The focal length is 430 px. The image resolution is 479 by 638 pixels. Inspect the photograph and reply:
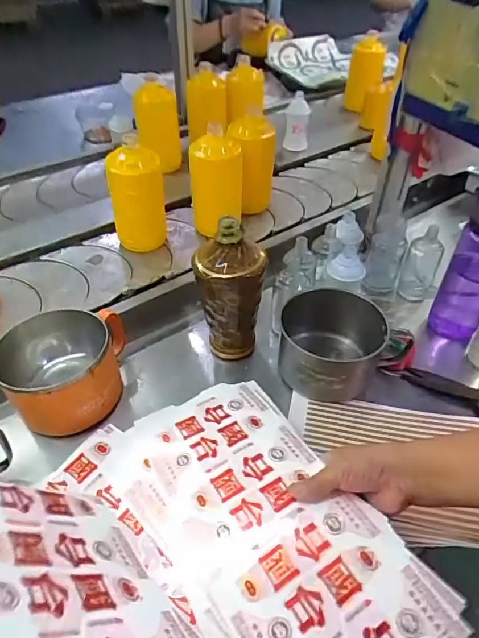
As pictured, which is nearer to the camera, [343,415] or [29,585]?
[29,585]

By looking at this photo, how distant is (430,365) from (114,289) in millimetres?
493

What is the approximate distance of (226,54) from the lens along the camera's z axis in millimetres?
1722

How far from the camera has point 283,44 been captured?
58.89 inches

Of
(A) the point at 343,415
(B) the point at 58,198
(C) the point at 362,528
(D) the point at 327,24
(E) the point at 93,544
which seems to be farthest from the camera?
(D) the point at 327,24

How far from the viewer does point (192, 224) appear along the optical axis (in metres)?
0.834

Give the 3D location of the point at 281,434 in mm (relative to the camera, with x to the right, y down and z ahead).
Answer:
(48, 131, 490)

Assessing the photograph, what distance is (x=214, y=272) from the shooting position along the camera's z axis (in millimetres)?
513

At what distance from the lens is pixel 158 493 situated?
452mm

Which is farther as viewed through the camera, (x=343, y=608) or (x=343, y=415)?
(x=343, y=415)

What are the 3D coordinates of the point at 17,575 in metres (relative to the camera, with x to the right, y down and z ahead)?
(-0.141, 0.163, 0.274)

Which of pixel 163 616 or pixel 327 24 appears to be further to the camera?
pixel 327 24

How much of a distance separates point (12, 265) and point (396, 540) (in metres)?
0.692

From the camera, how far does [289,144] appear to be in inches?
40.91

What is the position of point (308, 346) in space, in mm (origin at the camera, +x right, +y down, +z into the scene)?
(104, 41, 649)

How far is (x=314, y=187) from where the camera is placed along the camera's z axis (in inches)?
37.61

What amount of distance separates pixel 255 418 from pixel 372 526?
172mm

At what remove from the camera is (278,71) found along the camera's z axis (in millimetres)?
1497

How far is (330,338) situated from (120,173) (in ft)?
1.336

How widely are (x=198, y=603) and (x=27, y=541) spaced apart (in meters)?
0.165

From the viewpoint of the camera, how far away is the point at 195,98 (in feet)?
3.361

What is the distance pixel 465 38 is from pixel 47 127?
108.8 centimetres

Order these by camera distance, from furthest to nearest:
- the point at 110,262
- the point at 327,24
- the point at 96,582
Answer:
the point at 327,24 → the point at 110,262 → the point at 96,582
